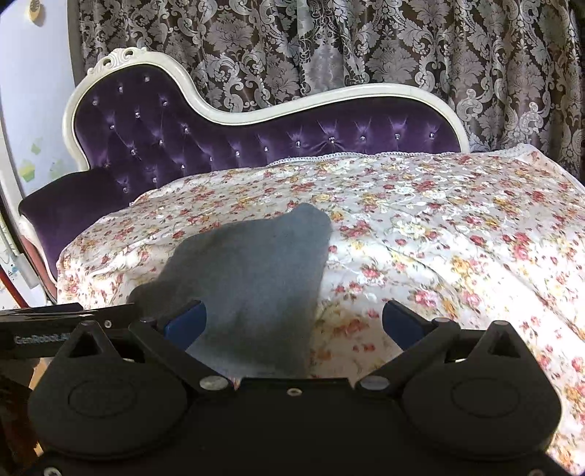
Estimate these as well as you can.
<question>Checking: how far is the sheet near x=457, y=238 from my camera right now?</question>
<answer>roughly 31.0 centimeters</answer>
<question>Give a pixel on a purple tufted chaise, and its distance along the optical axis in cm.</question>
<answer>x=226, y=136, 74.6 centimeters</answer>
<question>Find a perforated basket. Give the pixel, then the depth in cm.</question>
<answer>no perforated basket visible</answer>
